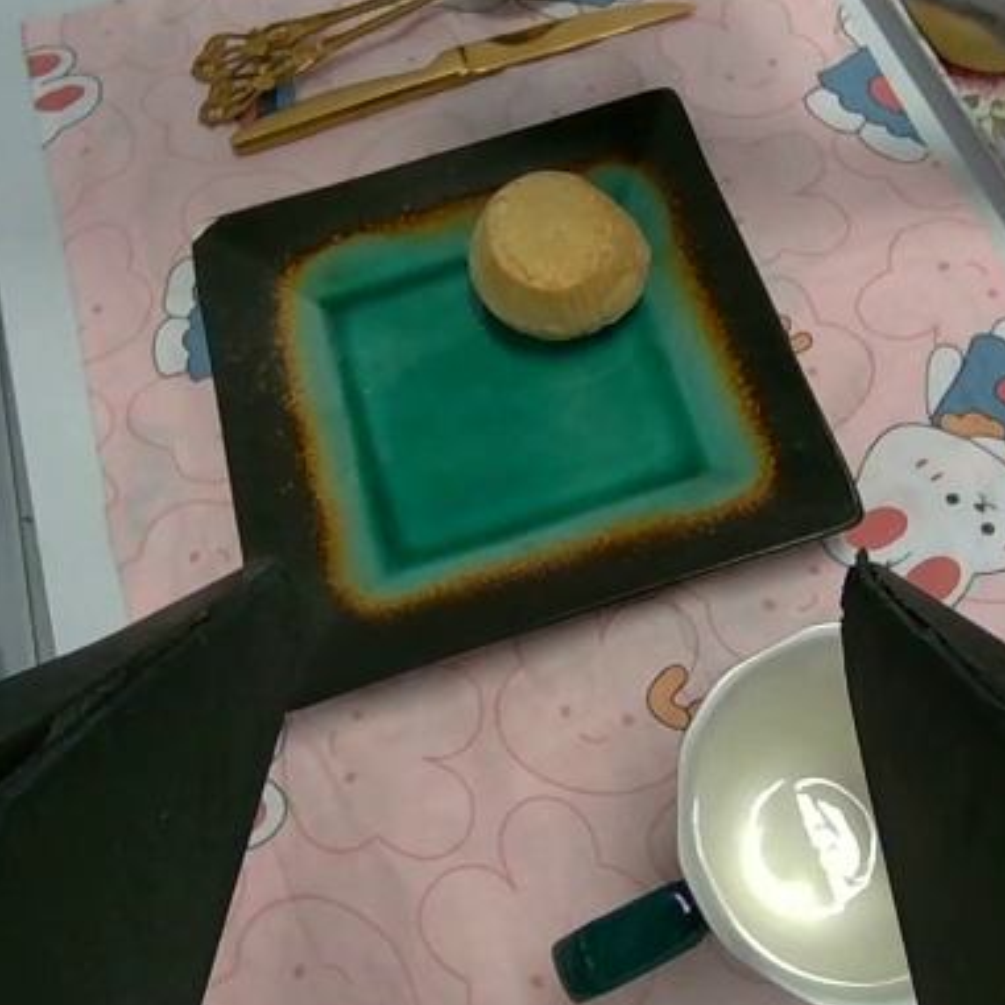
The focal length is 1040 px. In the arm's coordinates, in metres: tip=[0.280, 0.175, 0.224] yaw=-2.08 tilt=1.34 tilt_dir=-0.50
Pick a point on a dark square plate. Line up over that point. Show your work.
Dark square plate: pixel (473, 484)
Going straight down, the gripper lands at: (621, 797)
Gap right in the image ≈ -0.054 m
Gap up in the image ≈ 0.109 m
Image right, in the arm's axes = (cos(yaw), sin(yaw)) = (cos(-2.08), sin(-2.08)) = (-0.487, -0.873)
Image up, in the arm's axes = (-sin(yaw), cos(yaw)) = (0.873, -0.487)
Move = gap right × image right + gap up × image up = -0.054 × (-0.487, -0.873) + 0.109 × (0.873, -0.487) = (0.121, -0.006) m
Target = tip + move = (0.280, 0.175) + (0.121, -0.006) = (0.401, 0.169) m
Distance to move = √(0.121² + (-0.006)²) = 0.121 m
Lined up before moving (within 0.02 m)? 0.121 ≥ 0.02, so no
